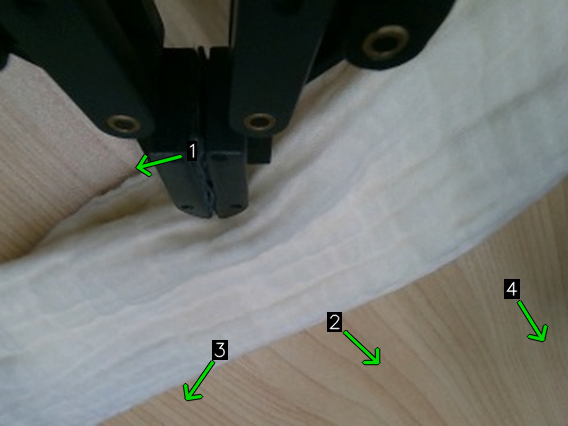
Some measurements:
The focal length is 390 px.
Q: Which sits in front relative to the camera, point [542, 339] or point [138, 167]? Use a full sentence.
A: Measured from the camera, the closer of point [542, 339] and point [138, 167] is point [138, 167].
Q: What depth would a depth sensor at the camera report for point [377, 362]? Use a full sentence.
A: The estimated depth of point [377, 362] from the camera is 0.162 m.
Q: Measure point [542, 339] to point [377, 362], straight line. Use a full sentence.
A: The 3D distance between point [542, 339] and point [377, 362] comes to 0.069 m.
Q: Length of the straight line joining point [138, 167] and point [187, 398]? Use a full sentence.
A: The actual distance between point [138, 167] and point [187, 398] is close to 0.101 m.
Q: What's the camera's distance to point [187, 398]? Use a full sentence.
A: By my estimate, point [187, 398] is 0.156 m from the camera.
